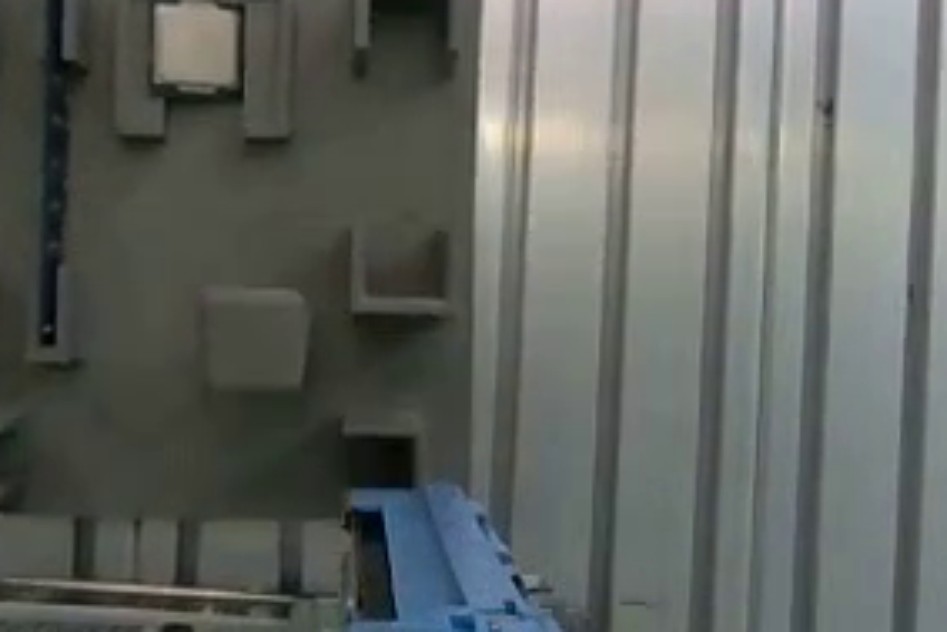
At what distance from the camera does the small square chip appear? 49.8 cm
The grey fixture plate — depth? 50.4 cm
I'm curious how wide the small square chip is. 3.2 cm
